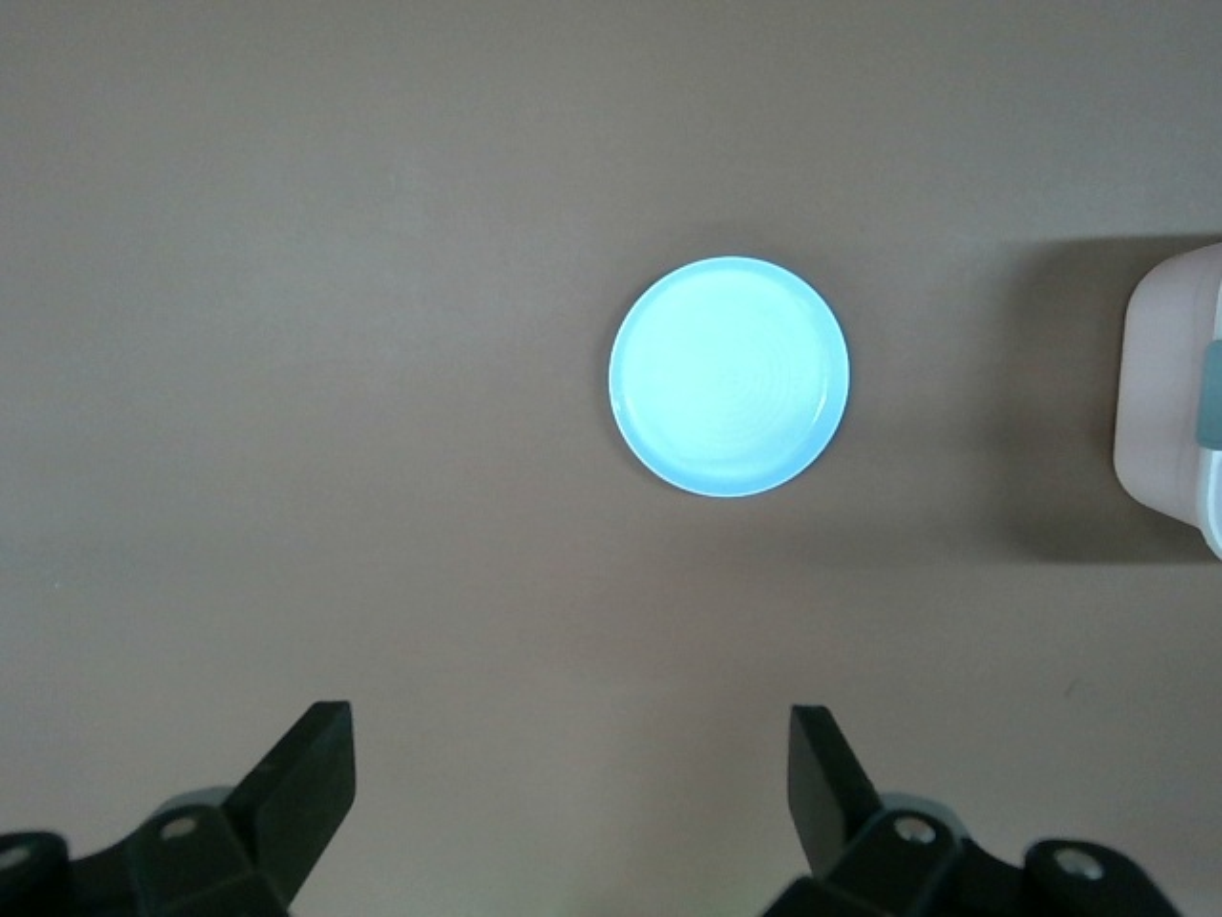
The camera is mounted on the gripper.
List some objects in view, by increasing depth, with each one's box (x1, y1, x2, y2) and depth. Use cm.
1. white plastic container: [1115, 245, 1222, 558], 49.6 cm
2. light blue plate: [609, 256, 850, 497], 58.5 cm

